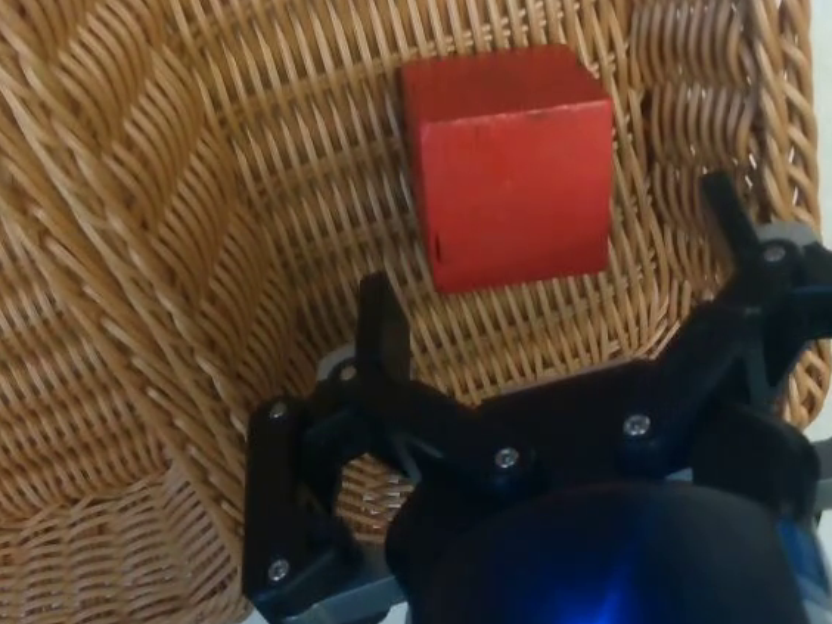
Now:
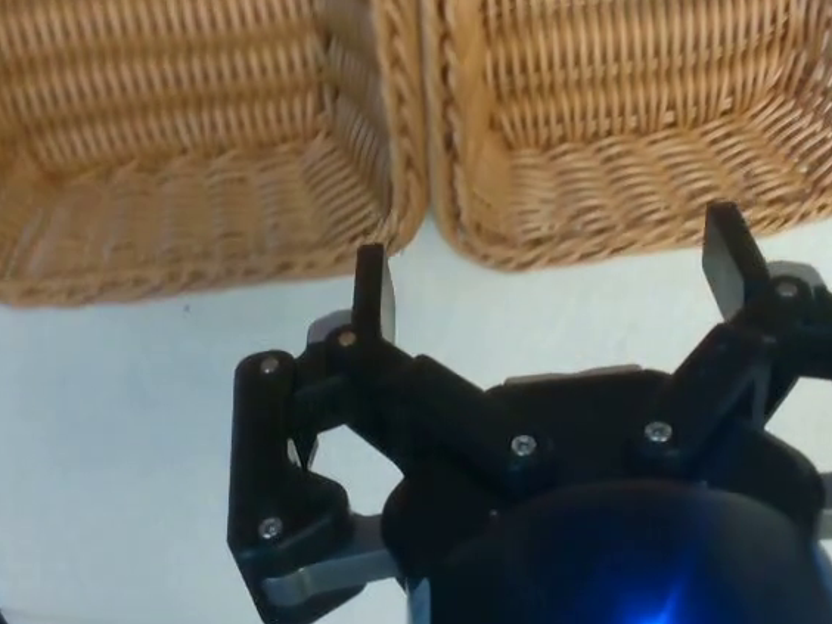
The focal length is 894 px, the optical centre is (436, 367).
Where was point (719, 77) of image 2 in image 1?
[593, 326]
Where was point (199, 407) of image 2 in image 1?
out of view
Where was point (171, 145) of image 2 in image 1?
[23, 508]
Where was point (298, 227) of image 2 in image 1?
[159, 581]
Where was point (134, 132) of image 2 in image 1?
out of view
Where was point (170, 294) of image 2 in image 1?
out of view
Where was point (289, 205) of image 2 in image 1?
[151, 552]
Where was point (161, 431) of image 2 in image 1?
out of view
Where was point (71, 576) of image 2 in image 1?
out of view
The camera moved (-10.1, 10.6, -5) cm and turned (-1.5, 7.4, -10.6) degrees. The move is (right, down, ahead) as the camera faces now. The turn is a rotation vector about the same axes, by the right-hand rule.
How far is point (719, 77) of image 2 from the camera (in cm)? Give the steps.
Same point in image 1: (593, 326)
Lens distortion: small
Corrected for the turn = (593, 326) rotated by (1.5, -7.4, 10.6) degrees = (484, 322)
Parallax in y = 322 − 77 = 245 px
Pixels from centre = 322 − 367 = -45 px
Depth = (focal length × move down − pixels from centre × move ahead) ÷ parallax = (894 × 10.6 − (-45) × (-5)) ÷ 245 = (9476.4 − 225) ÷ 245 = 9251.4 ÷ 245 = 37.8 cm
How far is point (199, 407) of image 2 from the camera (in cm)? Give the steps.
Same point in image 1: out of view, so can't triangulate
Depth by eye ≈ 49.2 cm
